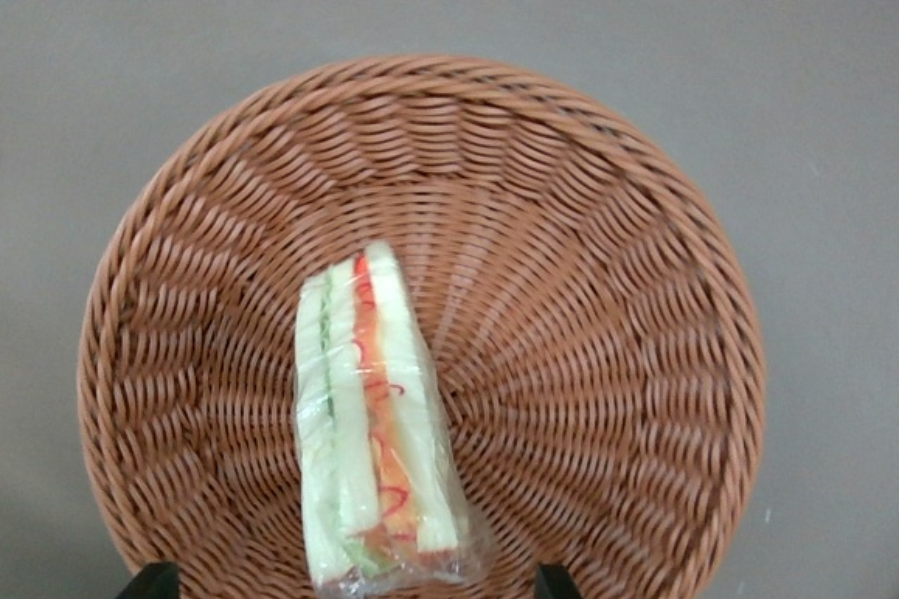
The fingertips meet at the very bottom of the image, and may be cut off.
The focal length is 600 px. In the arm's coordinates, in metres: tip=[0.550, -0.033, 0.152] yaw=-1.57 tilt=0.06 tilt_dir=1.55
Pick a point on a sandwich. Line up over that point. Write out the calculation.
Sandwich: at (373, 436)
Where the gripper would land: (371, 537)
Error right in the picture ≈ -0.002 m
Error up in the picture ≈ 0.026 m
Picture right, in the arm's axes = (cos(yaw), sin(yaw)) = (cos(-1.57), sin(-1.57)) = (0.001, -1.000)
Picture up, in the arm's axes = (-sin(yaw), cos(yaw)) = (1.000, 0.001)
Move = error right × picture right + error up × picture up = -0.002 × (0.001, -1.000) + 0.026 × (1.000, 0.001) = (0.026, 0.002) m
Goal = tip + move = (0.550, -0.033) + (0.026, 0.002) = (0.576, -0.031) m
Length of the move = √(0.026² + 0.002²) = 0.026 m
Lined up to begin with (within 0.02 m)? 0.026 ≥ 0.02, so no
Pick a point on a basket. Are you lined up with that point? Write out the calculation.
Basket: at (216, 233)
Where the gripper would land: (371, 537)
Error right in the picture ≈ -0.080 m
Error up in the picture ≈ 0.101 m
Picture right, in the arm's axes = (cos(yaw), sin(yaw)) = (cos(-1.57), sin(-1.57)) = (0.001, -1.000)
Picture up, in the arm's axes = (-sin(yaw), cos(yaw)) = (1.000, 0.001)
Move = error right × picture right + error up × picture up = -0.080 × (0.001, -1.000) + 0.101 × (1.000, 0.001) = (0.101, 0.080) m
Goal = tip + move = (0.550, -0.033) + (0.101, 0.080) = (0.651, 0.047) m
Length of the move = √(0.101² + 0.080²) = 0.129 m
Lined up (within 0.02 m)? 0.129 ≥ 0.02, so no
